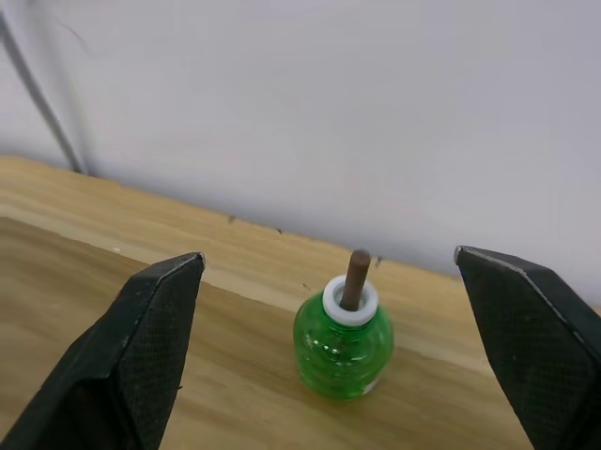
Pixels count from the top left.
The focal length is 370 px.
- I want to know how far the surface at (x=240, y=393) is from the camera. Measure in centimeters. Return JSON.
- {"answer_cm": 16}
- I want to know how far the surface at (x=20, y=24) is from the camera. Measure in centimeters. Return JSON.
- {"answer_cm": 21}
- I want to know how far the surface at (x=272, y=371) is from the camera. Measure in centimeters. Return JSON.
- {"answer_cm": 16}
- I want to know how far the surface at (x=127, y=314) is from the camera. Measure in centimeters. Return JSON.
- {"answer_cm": 7}
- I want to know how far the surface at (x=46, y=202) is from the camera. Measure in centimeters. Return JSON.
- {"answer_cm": 24}
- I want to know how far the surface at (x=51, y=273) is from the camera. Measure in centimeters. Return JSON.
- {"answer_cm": 20}
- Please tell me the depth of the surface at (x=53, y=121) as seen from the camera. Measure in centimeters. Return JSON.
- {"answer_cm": 26}
